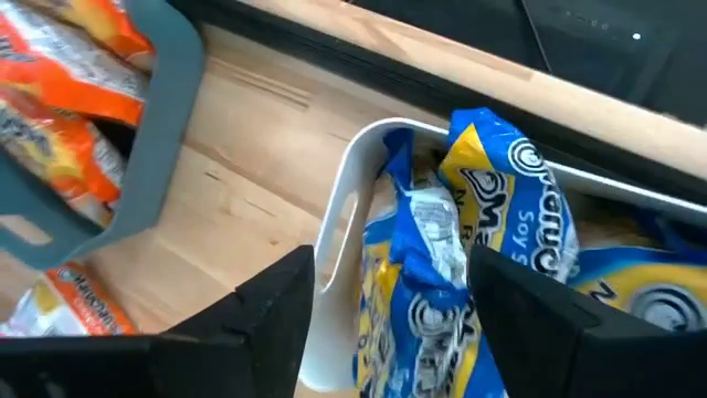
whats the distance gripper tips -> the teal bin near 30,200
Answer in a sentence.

I'd put it at 33.3 centimetres.

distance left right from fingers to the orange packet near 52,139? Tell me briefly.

Close to 19.1 centimetres to the left.

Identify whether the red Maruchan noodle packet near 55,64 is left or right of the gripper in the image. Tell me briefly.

From what I can see, left.

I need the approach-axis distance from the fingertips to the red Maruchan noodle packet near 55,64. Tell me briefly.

Roughly 9.9 centimetres ahead of the tips.

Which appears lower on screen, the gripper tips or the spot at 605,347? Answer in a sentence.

In the shot, the spot at 605,347 appears lower than the gripper tips.

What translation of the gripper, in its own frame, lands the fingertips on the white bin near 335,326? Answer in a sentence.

Move 2.5 centimetres to the left, 8.0 centimetres down and 6.5 centimetres forward.

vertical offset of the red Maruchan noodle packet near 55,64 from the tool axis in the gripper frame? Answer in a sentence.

Shift 5.6 centimetres up to line up.

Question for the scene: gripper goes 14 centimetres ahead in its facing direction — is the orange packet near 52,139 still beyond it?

no

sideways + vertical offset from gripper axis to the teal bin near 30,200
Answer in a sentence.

To center the teal bin near 30,200 on the tool axis, the gripper moves 28.0 centimetres to the left and 4.7 centimetres down.

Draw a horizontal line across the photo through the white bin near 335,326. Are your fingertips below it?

No.

